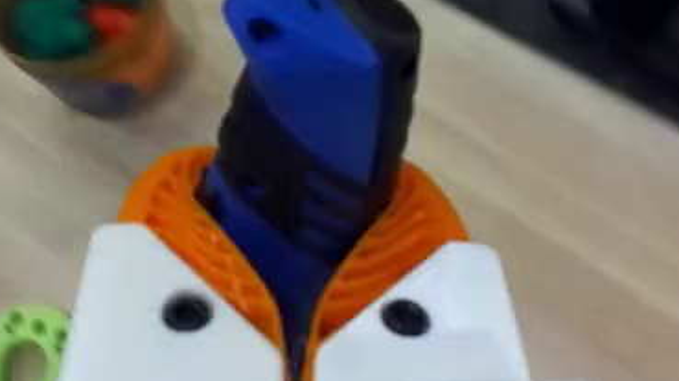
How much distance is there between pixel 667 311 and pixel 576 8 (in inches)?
44.34

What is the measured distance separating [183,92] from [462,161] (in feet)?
0.820

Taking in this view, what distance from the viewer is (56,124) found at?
57.8cm

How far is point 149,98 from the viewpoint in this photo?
578 millimetres

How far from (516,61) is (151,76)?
1.040 ft

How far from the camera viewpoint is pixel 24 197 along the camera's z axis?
555 millimetres

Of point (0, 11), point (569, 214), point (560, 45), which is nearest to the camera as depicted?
point (0, 11)

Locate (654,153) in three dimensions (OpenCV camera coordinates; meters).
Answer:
(0.255, -0.031, 0.577)

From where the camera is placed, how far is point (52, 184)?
55.9cm

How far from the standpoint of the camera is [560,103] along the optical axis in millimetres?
590

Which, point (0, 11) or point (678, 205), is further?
point (678, 205)

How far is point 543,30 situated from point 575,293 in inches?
45.19

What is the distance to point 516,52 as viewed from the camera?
1.984 feet

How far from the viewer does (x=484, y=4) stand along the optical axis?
158.0cm

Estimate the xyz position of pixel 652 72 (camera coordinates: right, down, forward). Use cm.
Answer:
(65.5, -25.1, 147.5)

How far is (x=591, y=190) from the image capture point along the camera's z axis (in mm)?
566

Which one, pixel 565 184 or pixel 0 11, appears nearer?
pixel 0 11

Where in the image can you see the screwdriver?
(310,111)
